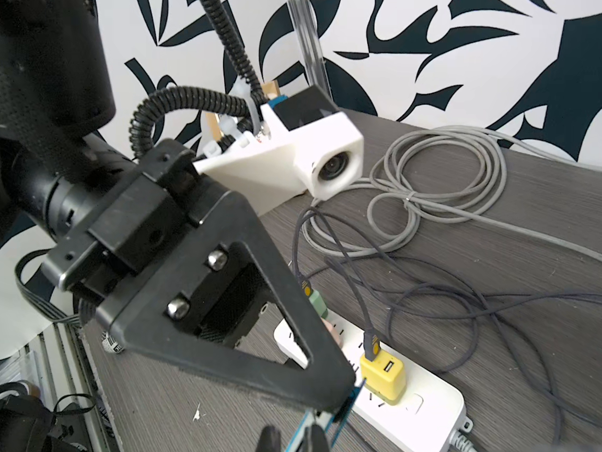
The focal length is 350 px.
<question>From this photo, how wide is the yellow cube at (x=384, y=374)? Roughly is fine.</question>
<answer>0.05 m</answer>
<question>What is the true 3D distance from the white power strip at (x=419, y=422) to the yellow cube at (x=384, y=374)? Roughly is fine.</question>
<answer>0.05 m</answer>
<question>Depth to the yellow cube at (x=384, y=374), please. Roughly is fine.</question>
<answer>0.33 m</answer>
